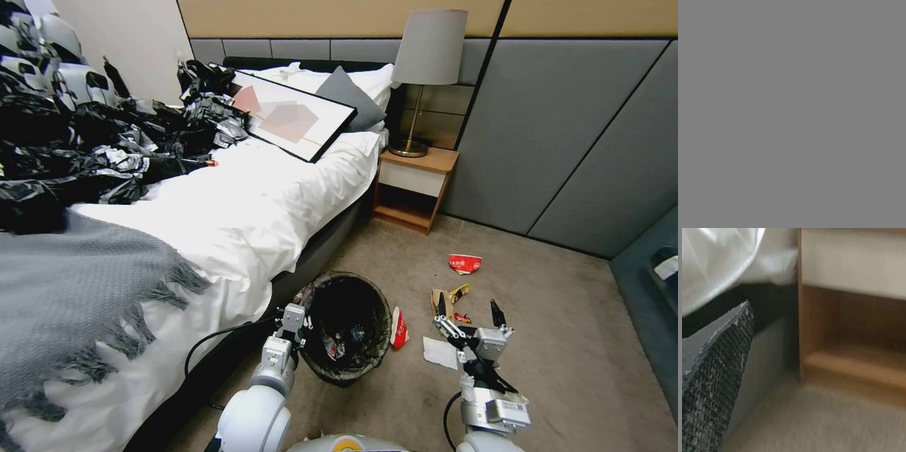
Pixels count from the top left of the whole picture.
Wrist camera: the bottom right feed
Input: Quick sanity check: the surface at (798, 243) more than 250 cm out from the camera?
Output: no
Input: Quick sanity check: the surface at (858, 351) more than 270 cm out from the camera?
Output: no
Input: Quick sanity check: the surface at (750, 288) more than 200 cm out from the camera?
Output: no
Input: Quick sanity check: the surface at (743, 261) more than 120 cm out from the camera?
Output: no
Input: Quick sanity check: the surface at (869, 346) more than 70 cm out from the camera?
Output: yes
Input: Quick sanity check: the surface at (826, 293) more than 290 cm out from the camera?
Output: no
